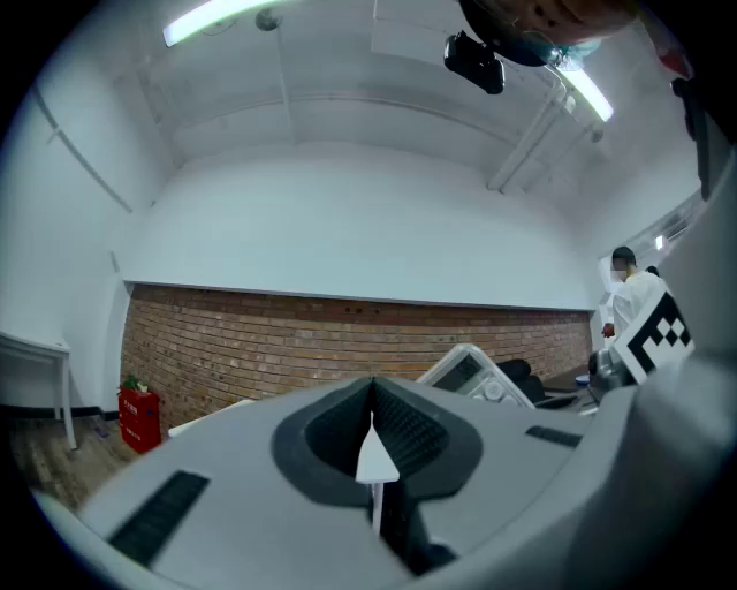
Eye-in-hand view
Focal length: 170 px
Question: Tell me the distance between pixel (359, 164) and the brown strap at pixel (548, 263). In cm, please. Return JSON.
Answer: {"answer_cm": null}

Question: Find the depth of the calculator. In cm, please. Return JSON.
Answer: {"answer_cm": 15.2}

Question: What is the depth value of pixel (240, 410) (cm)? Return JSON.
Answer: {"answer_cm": 5.8}

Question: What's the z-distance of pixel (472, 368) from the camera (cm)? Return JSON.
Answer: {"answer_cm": 15.4}

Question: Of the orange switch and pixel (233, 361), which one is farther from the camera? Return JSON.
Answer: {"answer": null}

